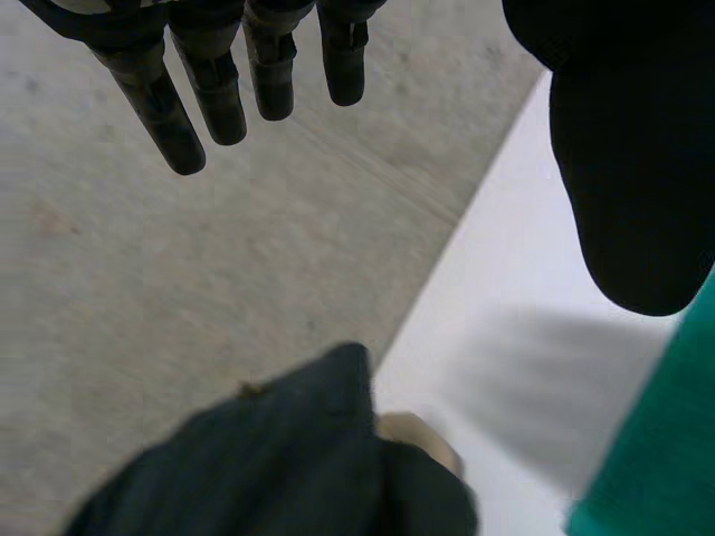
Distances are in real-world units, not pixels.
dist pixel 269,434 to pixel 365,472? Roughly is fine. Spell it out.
Two inches
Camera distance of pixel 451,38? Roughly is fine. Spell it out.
Twenty-two inches
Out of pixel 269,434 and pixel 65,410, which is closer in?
Pixel 269,434
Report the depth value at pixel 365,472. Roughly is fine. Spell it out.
Eight inches
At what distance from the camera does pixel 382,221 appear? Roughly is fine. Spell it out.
Twenty-one inches
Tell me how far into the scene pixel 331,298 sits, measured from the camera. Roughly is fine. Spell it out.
Twenty-one inches
